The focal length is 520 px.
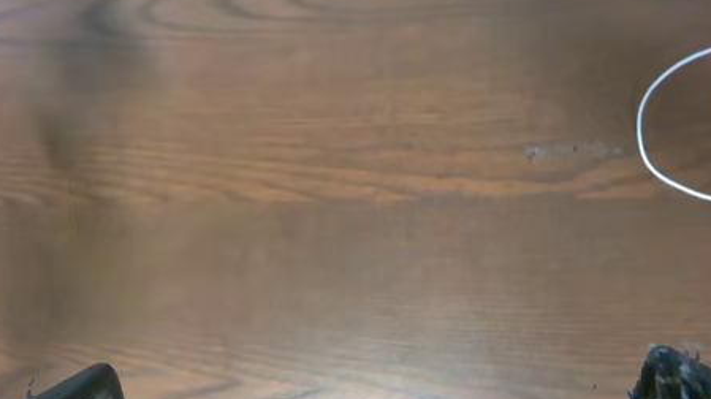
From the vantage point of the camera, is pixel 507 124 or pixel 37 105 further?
pixel 37 105

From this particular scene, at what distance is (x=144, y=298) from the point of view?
542 mm

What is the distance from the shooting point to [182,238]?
549 mm

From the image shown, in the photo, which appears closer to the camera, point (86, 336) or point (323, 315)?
point (323, 315)

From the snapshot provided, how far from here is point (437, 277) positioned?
465mm

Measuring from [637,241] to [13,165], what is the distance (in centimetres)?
70.3

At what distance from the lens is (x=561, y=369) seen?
0.42 meters

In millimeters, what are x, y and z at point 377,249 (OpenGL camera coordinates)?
(21, -48, -488)

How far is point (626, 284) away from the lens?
42.1 centimetres

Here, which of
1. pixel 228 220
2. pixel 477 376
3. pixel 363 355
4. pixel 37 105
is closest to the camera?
pixel 477 376

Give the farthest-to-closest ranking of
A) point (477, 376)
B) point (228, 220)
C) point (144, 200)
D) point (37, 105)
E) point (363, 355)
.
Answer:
1. point (37, 105)
2. point (144, 200)
3. point (228, 220)
4. point (363, 355)
5. point (477, 376)

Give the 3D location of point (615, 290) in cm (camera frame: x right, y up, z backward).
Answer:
(21.8, -7.6, -42.2)

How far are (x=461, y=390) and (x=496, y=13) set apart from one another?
0.37m

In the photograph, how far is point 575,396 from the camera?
0.41 meters

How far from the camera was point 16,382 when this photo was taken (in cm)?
55.8

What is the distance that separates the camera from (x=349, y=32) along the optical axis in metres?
0.56

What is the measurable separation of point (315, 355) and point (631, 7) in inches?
17.45

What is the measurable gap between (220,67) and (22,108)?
11.13 inches

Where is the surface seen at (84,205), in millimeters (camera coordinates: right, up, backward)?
(-312, -7, -597)

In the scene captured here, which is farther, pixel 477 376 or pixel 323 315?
pixel 323 315

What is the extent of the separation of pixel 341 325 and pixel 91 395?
401 millimetres

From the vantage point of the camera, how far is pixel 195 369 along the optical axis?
0.51 meters

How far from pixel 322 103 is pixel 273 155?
0.08m
